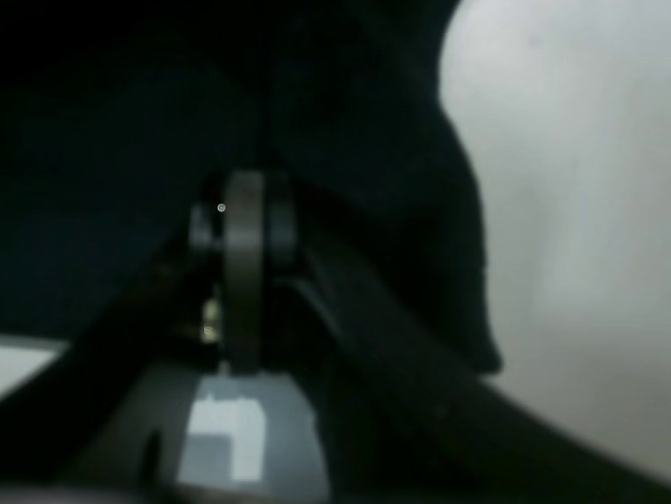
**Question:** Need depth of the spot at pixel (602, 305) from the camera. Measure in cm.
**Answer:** 12.5 cm

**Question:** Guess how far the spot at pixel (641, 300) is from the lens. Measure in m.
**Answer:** 0.124 m

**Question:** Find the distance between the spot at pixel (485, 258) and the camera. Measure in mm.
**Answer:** 119 mm

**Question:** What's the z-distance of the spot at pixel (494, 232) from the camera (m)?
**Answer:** 0.119 m

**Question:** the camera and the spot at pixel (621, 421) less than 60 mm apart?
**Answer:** no

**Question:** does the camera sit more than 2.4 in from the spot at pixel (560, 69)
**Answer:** yes

